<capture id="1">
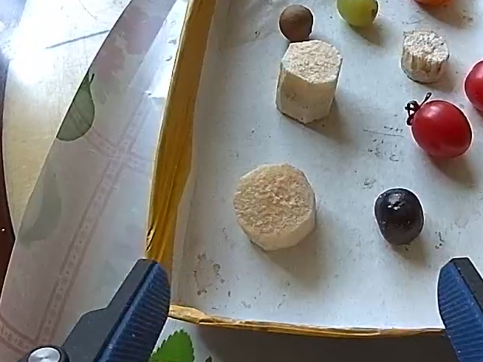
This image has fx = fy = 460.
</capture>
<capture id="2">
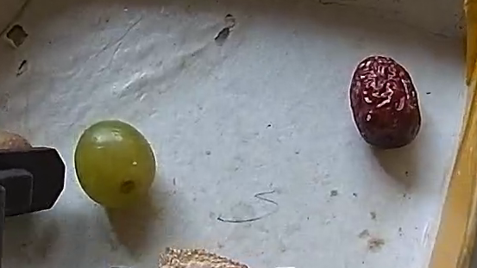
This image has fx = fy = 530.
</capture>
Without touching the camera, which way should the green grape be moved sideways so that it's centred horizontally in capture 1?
left
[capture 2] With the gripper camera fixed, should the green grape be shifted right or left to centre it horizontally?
right
